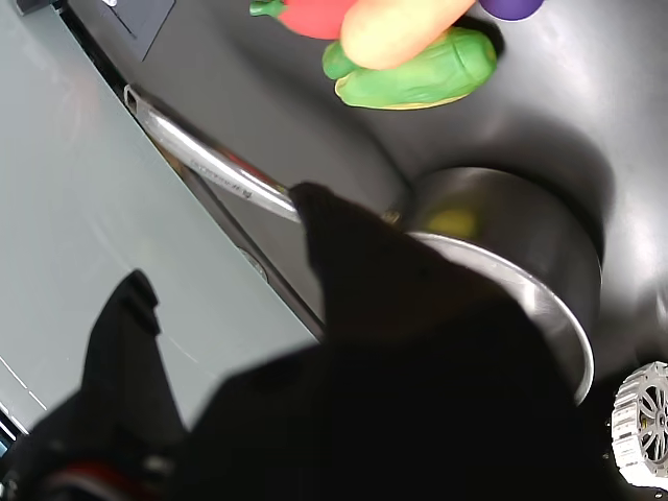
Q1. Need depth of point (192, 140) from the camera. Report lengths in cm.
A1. 30.0 cm or so.

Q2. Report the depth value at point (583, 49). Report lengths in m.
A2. 0.204 m, roughly.

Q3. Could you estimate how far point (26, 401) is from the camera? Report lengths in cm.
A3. Approximately 37.1 cm.

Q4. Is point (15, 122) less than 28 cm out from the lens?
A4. no

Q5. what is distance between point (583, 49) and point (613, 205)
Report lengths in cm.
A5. About 11.4 cm apart.

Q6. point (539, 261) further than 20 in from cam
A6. no

